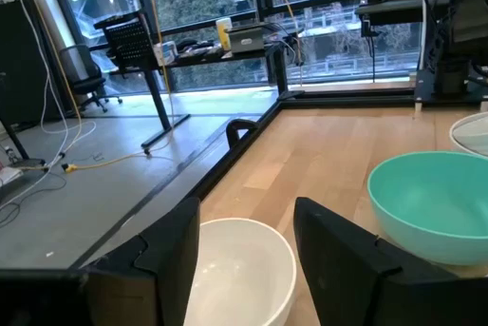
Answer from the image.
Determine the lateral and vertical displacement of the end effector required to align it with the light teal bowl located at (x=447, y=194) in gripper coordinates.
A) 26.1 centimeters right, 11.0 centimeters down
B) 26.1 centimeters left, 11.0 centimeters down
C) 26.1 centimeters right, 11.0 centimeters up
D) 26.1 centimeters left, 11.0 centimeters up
A) 26.1 centimeters right, 11.0 centimeters down
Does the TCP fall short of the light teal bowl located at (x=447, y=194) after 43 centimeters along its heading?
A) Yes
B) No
B) No
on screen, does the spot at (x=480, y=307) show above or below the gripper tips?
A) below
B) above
A) below
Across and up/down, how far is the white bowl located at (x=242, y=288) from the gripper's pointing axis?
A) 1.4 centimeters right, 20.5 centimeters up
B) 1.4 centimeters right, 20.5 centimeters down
B) 1.4 centimeters right, 20.5 centimeters down
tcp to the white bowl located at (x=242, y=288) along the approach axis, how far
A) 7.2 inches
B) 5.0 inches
A) 7.2 inches
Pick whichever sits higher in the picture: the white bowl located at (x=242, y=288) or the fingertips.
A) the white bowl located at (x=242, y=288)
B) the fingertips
B) the fingertips
